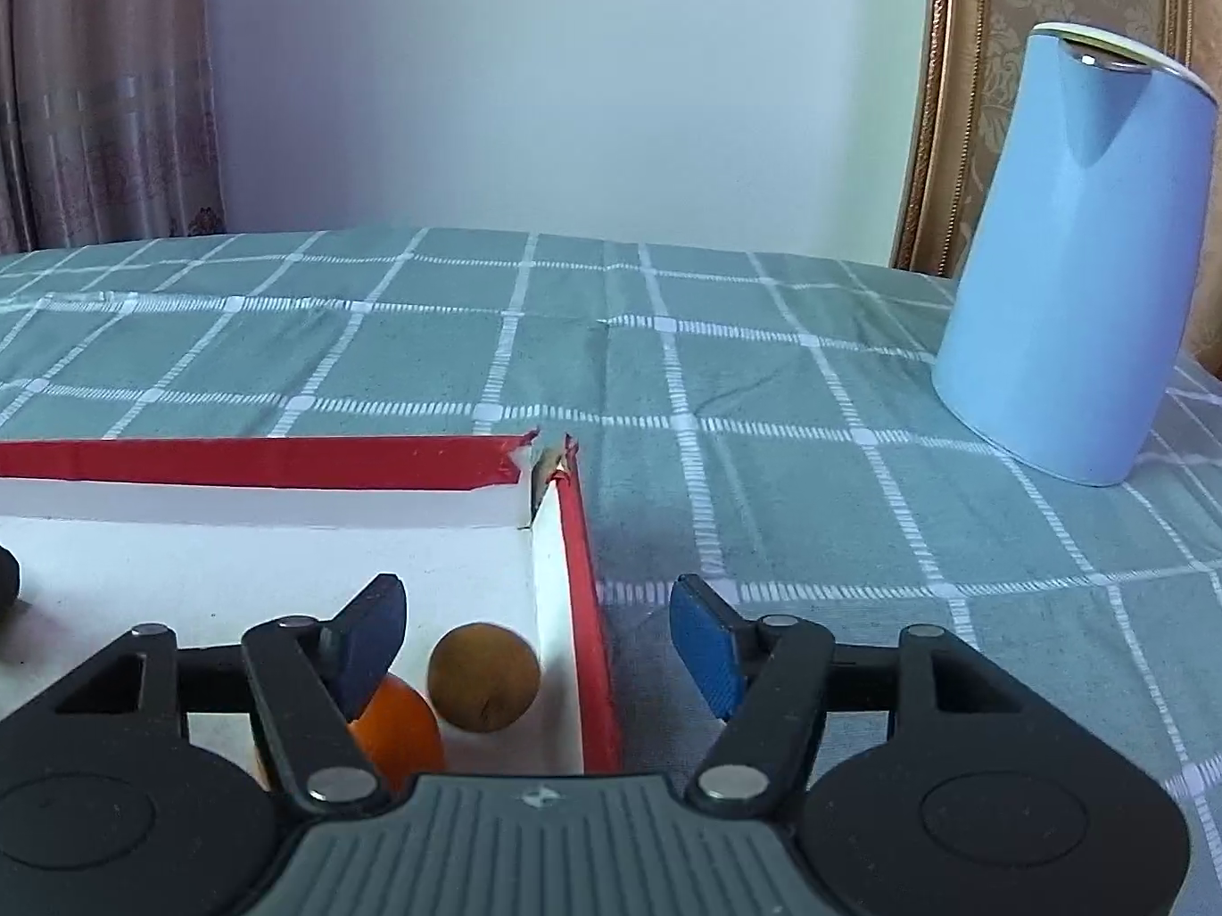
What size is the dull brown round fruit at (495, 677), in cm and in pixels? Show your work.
Real span ≈ 2.8 cm
Edge pixels: (427, 677), (540, 677)
Span in pixels = 540 − 427 = 113 px
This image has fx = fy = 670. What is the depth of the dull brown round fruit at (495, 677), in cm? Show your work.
Depth = focal length × real span ÷ span in pixels = 670 × 2.8 ÷ 113 = 16.6 cm
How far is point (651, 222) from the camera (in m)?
0.973
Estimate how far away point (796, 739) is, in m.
0.064
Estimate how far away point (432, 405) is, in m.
0.307
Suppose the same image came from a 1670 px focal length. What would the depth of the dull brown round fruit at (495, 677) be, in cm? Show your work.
Depth = focal length × real span ÷ span in pixels = 1670 × 2.8 ÷ 113 = 41.4 cm
